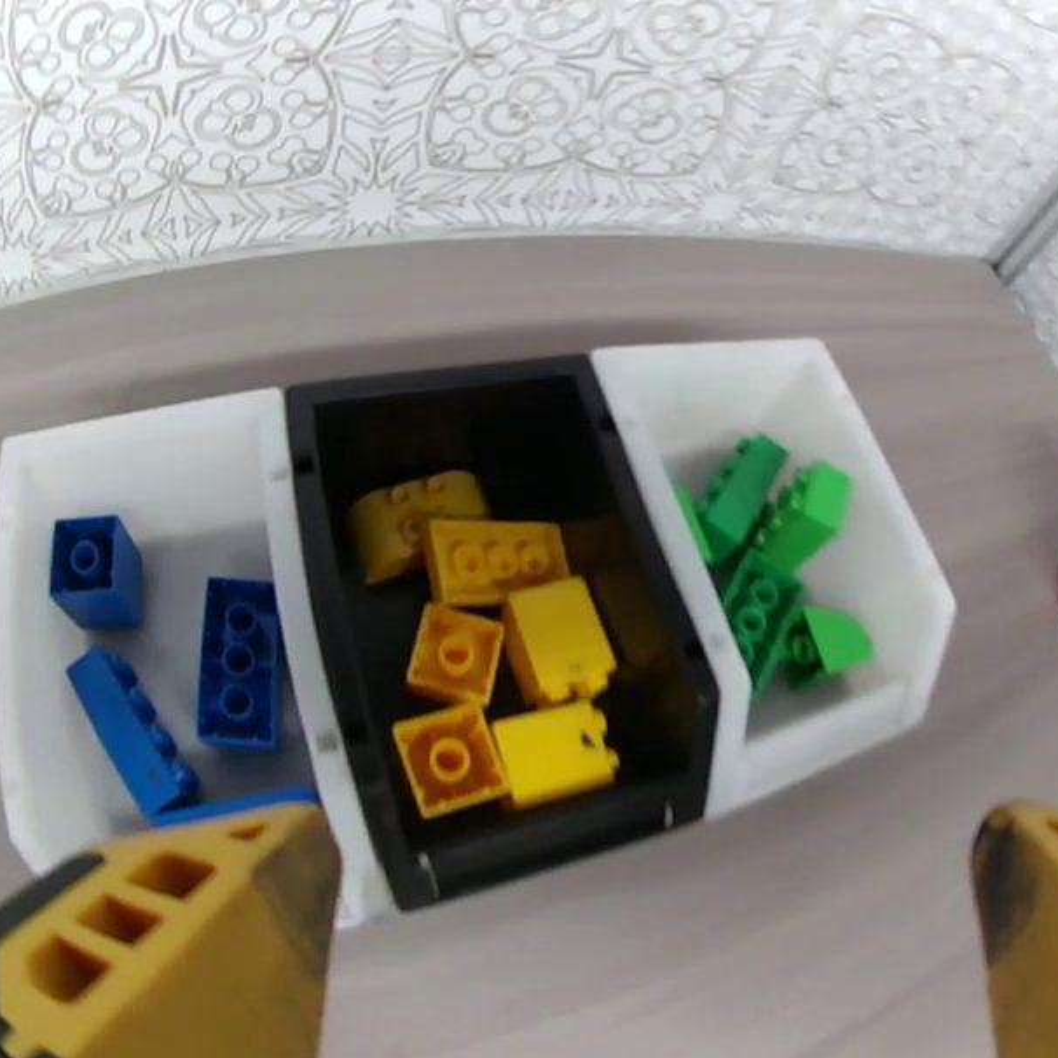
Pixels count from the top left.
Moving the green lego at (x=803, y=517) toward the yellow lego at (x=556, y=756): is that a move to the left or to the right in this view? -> left
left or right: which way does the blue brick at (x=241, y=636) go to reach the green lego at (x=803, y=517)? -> right
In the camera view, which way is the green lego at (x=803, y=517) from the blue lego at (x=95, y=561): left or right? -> right
